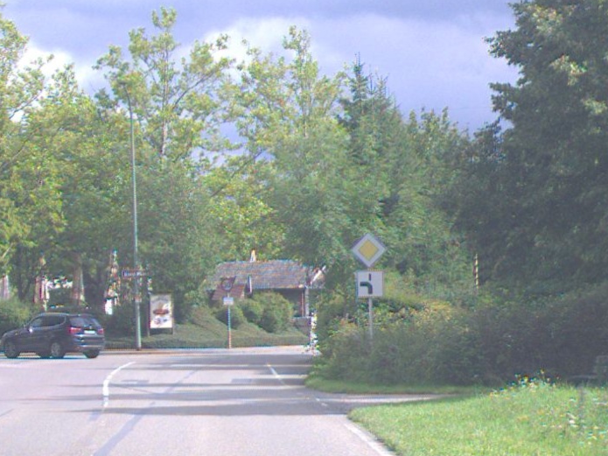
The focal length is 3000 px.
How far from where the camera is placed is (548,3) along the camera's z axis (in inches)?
2026

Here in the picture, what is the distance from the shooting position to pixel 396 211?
239 ft

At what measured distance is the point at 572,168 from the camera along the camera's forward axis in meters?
50.6

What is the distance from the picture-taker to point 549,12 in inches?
2027

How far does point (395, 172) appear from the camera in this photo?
73.6 m

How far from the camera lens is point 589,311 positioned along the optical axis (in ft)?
204
